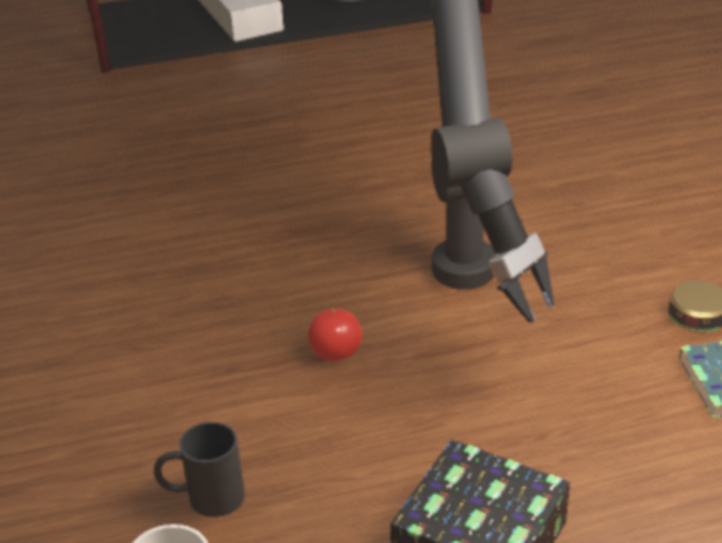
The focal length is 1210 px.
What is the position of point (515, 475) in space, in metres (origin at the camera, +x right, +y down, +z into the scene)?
(0.181, 0.239, 1.413)

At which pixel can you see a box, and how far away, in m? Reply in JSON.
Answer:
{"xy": [480, 525], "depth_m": 1.352}

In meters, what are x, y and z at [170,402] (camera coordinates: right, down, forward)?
(-0.260, 0.179, 1.647)

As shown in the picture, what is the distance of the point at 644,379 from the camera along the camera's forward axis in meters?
1.647

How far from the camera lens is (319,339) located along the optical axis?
166.5 centimetres

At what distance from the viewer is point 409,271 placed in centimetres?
186.8

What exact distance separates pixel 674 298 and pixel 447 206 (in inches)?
13.81

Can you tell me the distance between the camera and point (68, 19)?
2.654 metres

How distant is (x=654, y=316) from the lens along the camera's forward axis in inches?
69.16

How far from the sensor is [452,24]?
5.078ft

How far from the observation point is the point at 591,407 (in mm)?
1606

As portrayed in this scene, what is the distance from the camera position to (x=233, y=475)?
1450 mm

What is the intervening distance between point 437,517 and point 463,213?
543 millimetres

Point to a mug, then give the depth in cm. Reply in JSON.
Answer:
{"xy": [208, 479], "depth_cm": 143.4}
